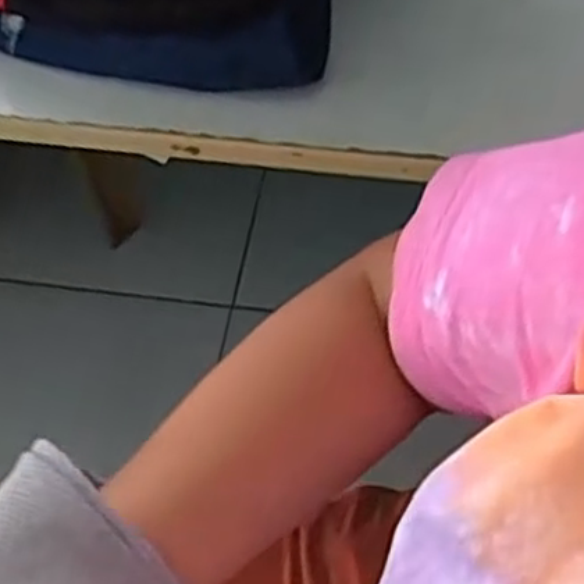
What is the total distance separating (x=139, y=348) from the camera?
1.420 metres

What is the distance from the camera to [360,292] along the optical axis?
1.520 ft

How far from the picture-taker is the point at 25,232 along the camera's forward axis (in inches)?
54.46

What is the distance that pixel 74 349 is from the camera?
4.697ft

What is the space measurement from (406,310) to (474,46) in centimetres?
28.7

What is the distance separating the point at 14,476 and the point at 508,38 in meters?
0.432

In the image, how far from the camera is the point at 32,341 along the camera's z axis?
56.11 inches

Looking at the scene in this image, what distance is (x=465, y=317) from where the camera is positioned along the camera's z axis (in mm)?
389

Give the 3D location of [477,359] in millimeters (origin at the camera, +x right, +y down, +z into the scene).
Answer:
(74, 27, 389)

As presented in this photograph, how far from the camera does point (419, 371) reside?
17.24 inches

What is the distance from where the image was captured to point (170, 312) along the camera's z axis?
137.7 cm

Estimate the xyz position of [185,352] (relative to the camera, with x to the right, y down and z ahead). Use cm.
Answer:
(-15.4, 8.9, 141.1)

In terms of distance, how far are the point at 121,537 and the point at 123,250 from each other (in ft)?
3.321

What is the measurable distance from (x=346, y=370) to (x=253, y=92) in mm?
227

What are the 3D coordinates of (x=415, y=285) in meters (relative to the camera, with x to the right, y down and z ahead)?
(0.054, -0.002, 0.427)

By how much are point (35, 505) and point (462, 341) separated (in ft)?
0.602

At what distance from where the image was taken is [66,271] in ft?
4.490
